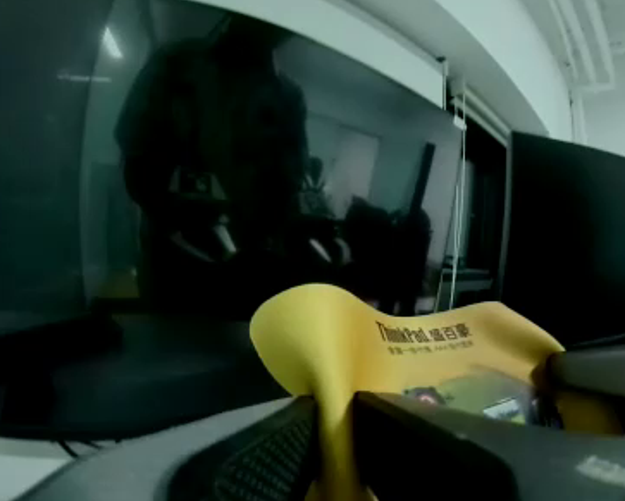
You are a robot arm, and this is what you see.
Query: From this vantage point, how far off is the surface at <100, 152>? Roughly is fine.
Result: About 5 in.
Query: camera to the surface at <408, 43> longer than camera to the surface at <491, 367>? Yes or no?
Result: yes
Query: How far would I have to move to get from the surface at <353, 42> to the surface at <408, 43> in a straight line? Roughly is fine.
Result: roughly 10 in
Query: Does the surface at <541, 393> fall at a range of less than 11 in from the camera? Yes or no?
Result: yes
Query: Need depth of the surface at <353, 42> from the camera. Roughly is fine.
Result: Depth: 23 in.
